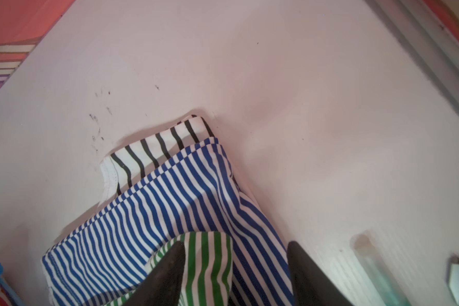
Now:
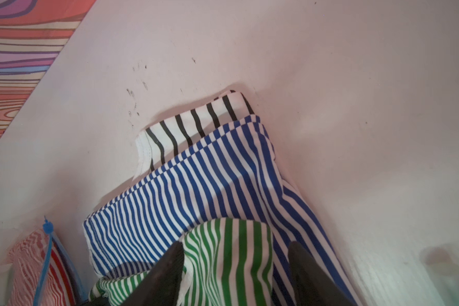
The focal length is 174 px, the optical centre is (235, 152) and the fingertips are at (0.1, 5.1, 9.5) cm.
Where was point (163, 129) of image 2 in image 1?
[129, 153]
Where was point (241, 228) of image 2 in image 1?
[203, 239]
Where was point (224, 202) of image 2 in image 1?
[190, 217]
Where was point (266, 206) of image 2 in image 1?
[227, 217]
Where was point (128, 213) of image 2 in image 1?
[95, 240]
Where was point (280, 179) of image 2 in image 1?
[237, 192]
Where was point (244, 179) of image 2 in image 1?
[207, 194]
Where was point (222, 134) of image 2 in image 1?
[185, 156]
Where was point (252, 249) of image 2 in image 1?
[213, 256]
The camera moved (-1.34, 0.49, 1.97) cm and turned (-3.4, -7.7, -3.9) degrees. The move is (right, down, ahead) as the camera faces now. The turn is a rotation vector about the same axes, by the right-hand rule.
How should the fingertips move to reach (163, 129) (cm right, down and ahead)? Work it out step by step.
In image 1: (129, 153)
Lens distortion: small
With the camera's turn undone = (129, 153) rotated by (3.4, 7.7, 3.9) degrees = (159, 137)
Disparity in y = 137 - 129 = 8 px, too small to triangulate
Depth by eye ≈ 18.3 cm
Right of the camera = (x - centre x) × depth / focal length = (163 - 235) × 18.3 / 174 = -7.6 cm
Down from the camera = (y - centre y) × depth / focal length = (129 - 152) × 18.3 / 174 = -2.4 cm
Offset = (right, down, depth) - fingertips = (-7.6, -2.4, 18.3) - (0.1, 5.1, 9.5) = (-7.7, -7.5, 8.8) cm
Between the fingers? no
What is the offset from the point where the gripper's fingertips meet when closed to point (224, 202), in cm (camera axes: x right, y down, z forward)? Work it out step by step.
In image 1: (190, 217)
Lens distortion: small
With the camera's turn undone = (190, 217) rotated by (3.4, 7.7, 3.9) degrees = (211, 202)
Disparity in x = 211 - 224 = -13 px
Pixels from centre = 211 - 235 = -24 px
Depth = (focal length × move right - pixels from centre × move ahead) / disparity = (174 × (-1.34) - (-24) × 1.97) / (-13) = (-233.16 - (-47.28)) / (-13) = -185.88 / (-13) = 14.3 cm
Right of the camera ≈ -0.8 cm
Down from the camera ≈ 3.8 cm
Offset = (right, down, depth) - fingertips = (-0.8, 3.8, 14.3) - (0.1, 5.1, 9.5) = (-0.9, -1.3, 4.8) cm
Between the fingers? no
